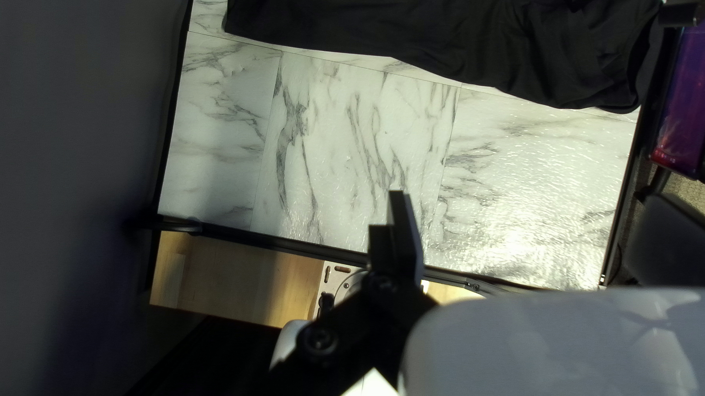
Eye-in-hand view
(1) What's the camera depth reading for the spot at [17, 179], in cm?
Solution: 41.9
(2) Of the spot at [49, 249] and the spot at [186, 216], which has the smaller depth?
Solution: spot at [49, 249]
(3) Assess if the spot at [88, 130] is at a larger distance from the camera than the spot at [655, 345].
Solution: Yes
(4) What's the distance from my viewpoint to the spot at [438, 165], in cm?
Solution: 67.8
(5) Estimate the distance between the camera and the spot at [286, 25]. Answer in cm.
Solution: 64.4
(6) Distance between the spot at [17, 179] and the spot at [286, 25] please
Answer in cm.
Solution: 42.7
